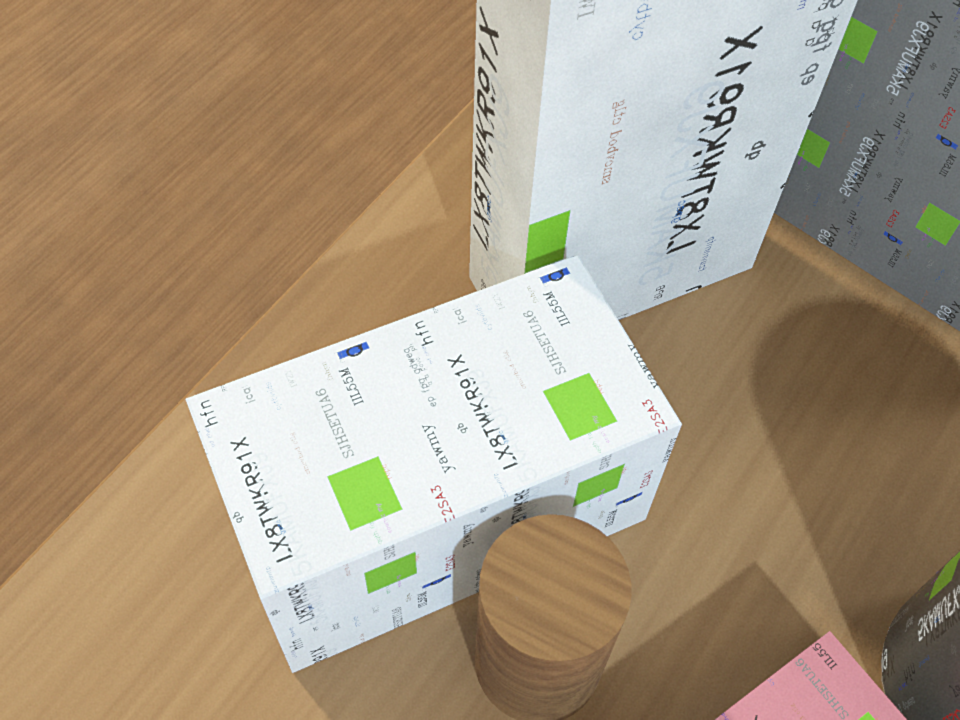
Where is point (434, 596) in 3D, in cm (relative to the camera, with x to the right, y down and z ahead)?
(-1.4, 7.3, 35.6)

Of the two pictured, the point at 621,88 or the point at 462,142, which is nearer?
the point at 621,88

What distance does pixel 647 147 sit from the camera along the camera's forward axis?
34.0 cm

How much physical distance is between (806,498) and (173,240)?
97.8 centimetres

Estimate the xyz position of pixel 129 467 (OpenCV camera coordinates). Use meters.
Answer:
(-0.120, 0.037, 0.392)

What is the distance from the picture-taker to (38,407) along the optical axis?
113.7cm

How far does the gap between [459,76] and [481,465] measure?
1124 millimetres

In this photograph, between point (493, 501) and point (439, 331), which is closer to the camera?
point (493, 501)

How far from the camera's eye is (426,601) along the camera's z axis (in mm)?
356

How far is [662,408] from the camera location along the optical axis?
327 millimetres

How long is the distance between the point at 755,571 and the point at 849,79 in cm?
16.7

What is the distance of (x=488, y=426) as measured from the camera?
1.059ft

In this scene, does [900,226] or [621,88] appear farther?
[900,226]

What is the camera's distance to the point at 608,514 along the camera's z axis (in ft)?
1.194

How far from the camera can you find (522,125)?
320 mm

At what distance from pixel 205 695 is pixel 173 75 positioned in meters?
1.142

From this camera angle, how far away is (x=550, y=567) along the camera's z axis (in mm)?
304
